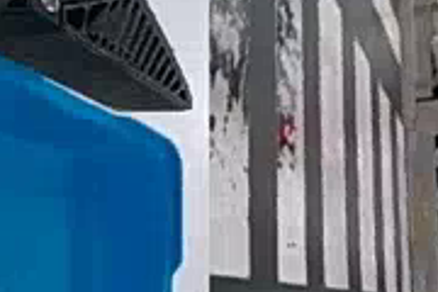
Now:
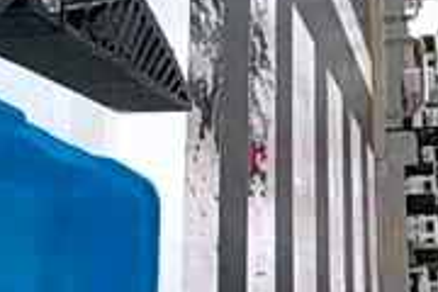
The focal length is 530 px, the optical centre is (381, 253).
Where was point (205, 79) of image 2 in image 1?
[232, 50]
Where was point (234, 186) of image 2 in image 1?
[263, 158]
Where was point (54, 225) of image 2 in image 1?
[81, 188]
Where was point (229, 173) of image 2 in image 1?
[258, 146]
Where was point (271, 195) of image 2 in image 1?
[300, 168]
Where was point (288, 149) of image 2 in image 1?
[316, 120]
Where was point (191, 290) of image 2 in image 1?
[222, 262]
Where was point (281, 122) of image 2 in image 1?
[308, 93]
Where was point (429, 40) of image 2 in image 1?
out of view
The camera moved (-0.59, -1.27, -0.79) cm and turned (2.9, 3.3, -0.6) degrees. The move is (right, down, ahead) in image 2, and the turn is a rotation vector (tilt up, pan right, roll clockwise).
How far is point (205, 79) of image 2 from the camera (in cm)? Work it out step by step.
In image 1: (232, 50)
Lens distortion: small
With the camera's turn undone = (232, 50) rotated by (-2.9, -3.3, 0.6) degrees = (204, 75)
Parallax in y = 75 - 79 = -4 px, too small to triangulate
Depth: about 243.6 cm
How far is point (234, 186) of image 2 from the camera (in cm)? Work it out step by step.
In image 1: (263, 158)
Lens distortion: small
With the camera's turn undone = (263, 158) rotated by (-2.9, -3.3, 0.6) degrees = (232, 183)
Parallax in y = 183 - 186 = -3 px, too small to triangulate
Depth: about 268.6 cm
